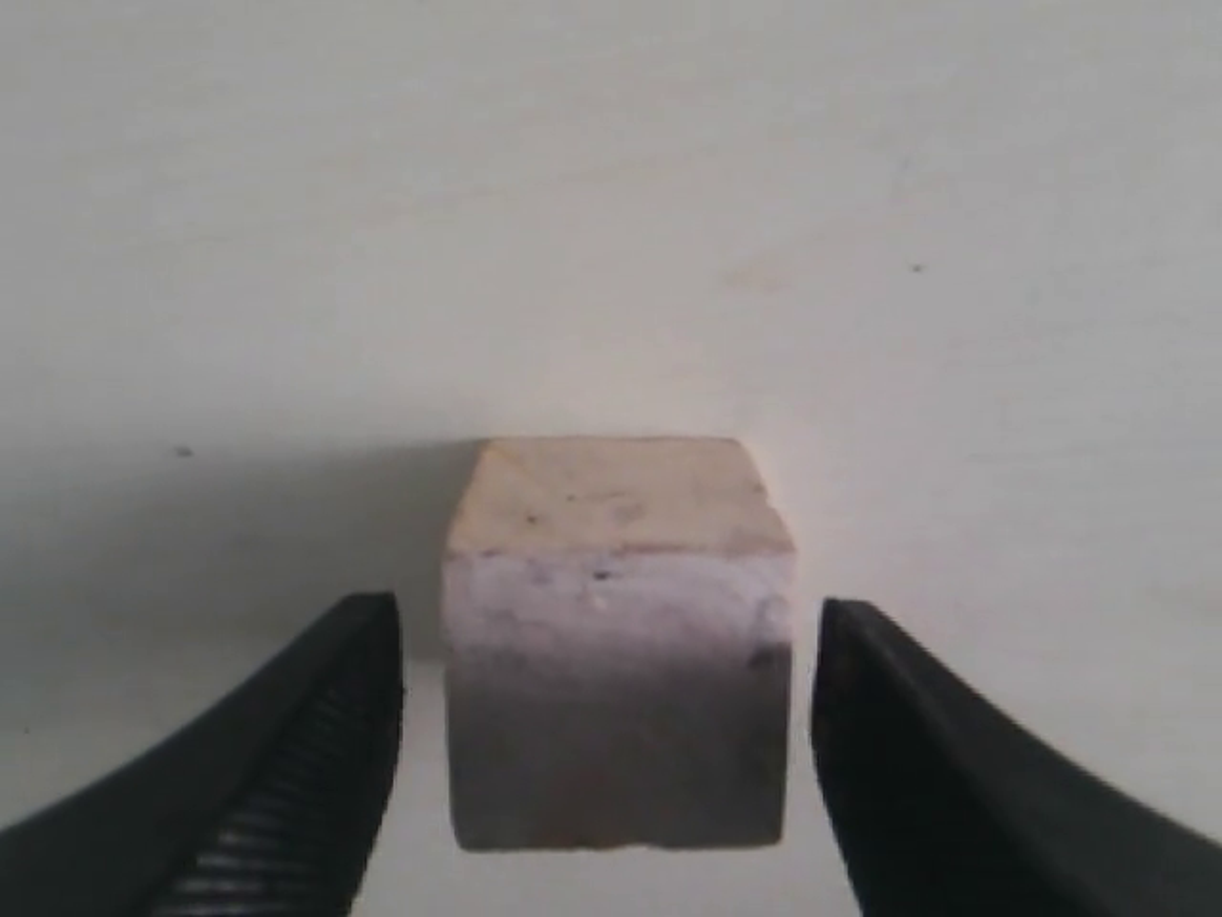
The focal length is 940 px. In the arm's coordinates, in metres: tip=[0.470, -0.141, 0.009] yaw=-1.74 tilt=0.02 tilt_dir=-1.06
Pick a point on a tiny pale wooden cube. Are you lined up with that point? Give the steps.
Tiny pale wooden cube: pixel (623, 640)
Spot straight below the gripper: (620, 666)
Offset right in the picture ~ 0.000 m
Offset up in the picture ~ 0.012 m
Picture right, in the arm's axes = (cos(yaw), sin(yaw)) = (cos(-1.74), sin(-1.74)) = (-0.168, -0.986)
Picture up, in the arm's axes = (-sin(yaw), cos(yaw)) = (0.986, -0.168)
Move = offset right * picture right + offset up * picture up = 0.000 * (-0.168, -0.986) + 0.012 * (0.986, -0.168) = (0.012, -0.002) m
Goal = tip + move = (0.470, -0.141) + (0.012, -0.002) = (0.482, -0.143) m
Distance to move = sqrt(0.012**2 + (-0.002)**2) = 0.012 m
Lined up (within 0.02 m)? 0.012 < 0.02, so yes
